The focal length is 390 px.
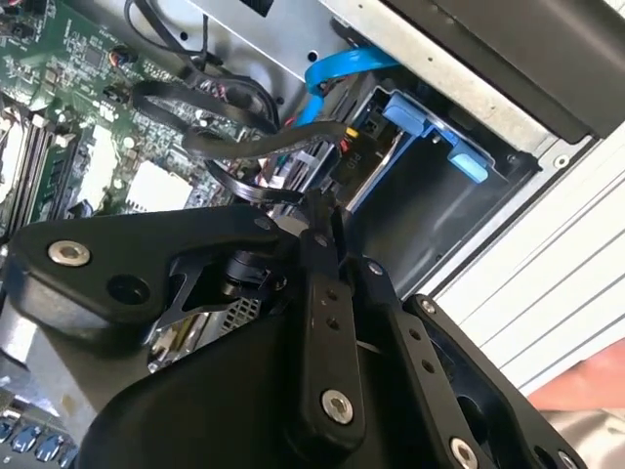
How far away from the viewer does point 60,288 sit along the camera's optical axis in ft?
0.218

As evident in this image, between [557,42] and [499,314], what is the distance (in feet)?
1.017

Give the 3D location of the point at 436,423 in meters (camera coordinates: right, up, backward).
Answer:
(0.023, -0.035, -0.071)

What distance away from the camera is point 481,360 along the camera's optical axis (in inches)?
4.21

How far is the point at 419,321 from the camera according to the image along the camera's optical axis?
0.105 meters

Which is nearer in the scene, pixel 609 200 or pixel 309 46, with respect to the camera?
pixel 309 46

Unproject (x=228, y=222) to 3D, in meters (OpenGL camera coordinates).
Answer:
(-0.023, 0.003, -0.109)

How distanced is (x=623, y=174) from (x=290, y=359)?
33.8cm

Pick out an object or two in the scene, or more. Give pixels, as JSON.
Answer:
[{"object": "blue data wire", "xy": [337, 72]}]

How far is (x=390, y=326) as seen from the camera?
0.325 feet

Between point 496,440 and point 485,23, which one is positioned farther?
point 485,23

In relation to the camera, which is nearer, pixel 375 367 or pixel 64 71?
pixel 375 367

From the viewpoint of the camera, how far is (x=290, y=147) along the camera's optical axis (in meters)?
0.151

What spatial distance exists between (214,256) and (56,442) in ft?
1.182

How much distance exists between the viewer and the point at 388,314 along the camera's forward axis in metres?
0.104

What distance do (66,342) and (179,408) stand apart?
0.025 m

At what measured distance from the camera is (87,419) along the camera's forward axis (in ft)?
0.207

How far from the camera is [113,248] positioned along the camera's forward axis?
8.0 centimetres
